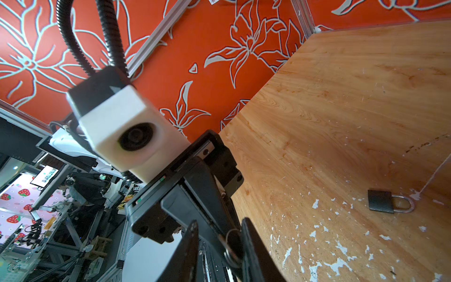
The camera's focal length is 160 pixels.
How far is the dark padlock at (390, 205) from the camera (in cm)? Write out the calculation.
True size ≈ 2.8 cm
Edge pixels: (389, 212), (392, 194)
Size in pixels = √((392 - 389)² + (212 - 194)²) = 18 px
Distance = focal length × true size / size in pixels = 160 × 2.8 / 18 = 24.9 cm
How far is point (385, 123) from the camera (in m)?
0.323
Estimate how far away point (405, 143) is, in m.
0.285
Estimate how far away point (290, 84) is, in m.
0.592
